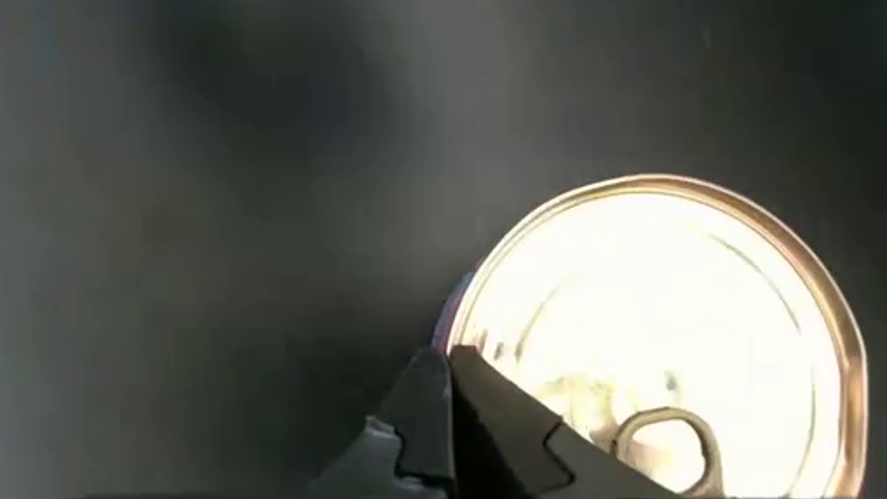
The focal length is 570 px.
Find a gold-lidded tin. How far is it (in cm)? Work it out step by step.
Pixel: (654, 306)
Opposite edges: (518, 223), (866, 446)
Size in the image = sqrt((866 - 518)**2 + (446 - 223)**2) = 413 px
Physical size ~ 8.9 cm
Distance from the camera = focal length * physical size / size in the image = 570 * 8.9 / 413 = 12.3 cm
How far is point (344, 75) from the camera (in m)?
0.159
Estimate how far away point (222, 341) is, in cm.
14.9
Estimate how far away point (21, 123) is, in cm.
15.3
